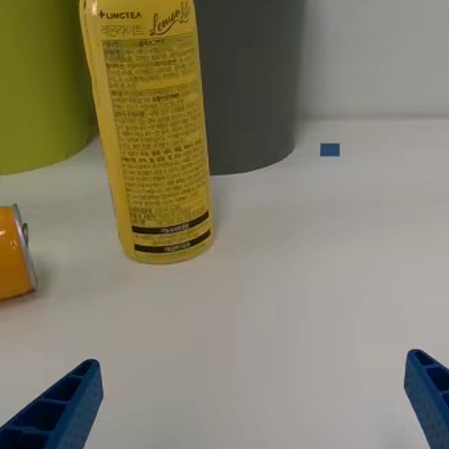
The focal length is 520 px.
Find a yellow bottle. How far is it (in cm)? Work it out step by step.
Location: (140, 29)
Opposite edges: (92, 83), (199, 68)
Size in pixels = √((199 − 92)² + (83 − 68)²) = 108 px
Actual size ≈ 5.9 cm
Distance from the camera = focal length × actual size ÷ size in pixels = 520 × 5.9 ÷ 108 = 28.4 cm
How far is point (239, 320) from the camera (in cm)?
28.0
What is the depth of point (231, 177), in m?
0.463
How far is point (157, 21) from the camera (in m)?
0.265
